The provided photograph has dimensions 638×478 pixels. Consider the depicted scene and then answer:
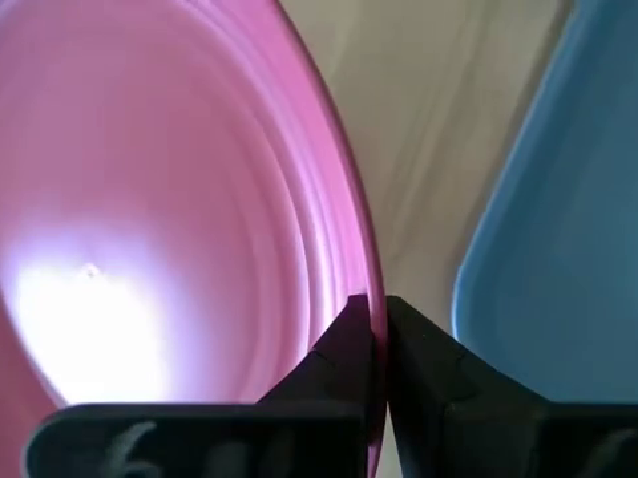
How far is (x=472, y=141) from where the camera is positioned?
218mm

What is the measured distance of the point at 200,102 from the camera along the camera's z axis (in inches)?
5.16

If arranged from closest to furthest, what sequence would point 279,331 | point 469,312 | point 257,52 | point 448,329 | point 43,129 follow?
1. point 257,52
2. point 279,331
3. point 43,129
4. point 469,312
5. point 448,329

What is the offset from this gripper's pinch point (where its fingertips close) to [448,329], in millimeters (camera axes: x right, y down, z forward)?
(55, 30, 123)

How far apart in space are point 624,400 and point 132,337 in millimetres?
238

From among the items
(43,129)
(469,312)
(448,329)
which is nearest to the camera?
(43,129)

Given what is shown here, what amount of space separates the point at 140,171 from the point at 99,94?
29mm

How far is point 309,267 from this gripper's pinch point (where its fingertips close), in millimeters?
28

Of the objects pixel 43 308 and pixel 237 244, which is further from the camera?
pixel 43 308

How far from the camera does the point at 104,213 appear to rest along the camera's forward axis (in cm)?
15.5

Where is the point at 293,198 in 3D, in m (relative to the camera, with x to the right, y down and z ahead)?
(-0.007, -0.011, 0.123)

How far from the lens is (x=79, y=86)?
0.148 metres

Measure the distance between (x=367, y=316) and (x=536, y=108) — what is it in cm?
15.3

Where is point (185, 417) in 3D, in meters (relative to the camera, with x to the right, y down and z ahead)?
(-0.011, 0.014, 0.035)

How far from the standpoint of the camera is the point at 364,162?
23.1 centimetres

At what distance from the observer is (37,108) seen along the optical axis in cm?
15.8

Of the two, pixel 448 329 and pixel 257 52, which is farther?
pixel 448 329

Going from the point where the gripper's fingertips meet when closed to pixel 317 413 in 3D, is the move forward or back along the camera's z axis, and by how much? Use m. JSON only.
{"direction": "back", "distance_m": 0.074}

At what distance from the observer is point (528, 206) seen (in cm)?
20.9

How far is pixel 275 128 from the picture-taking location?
11.9 cm

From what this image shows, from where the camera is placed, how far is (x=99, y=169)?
15.2cm

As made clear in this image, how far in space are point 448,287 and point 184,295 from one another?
0.463 feet

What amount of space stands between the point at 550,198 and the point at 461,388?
18.2cm

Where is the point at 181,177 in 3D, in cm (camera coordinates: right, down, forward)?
(-4.4, -2.0, 14.1)

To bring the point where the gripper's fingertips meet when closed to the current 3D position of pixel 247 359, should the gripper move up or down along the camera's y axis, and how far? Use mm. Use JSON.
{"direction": "down", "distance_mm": 20}

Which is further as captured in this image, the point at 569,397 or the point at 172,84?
the point at 569,397
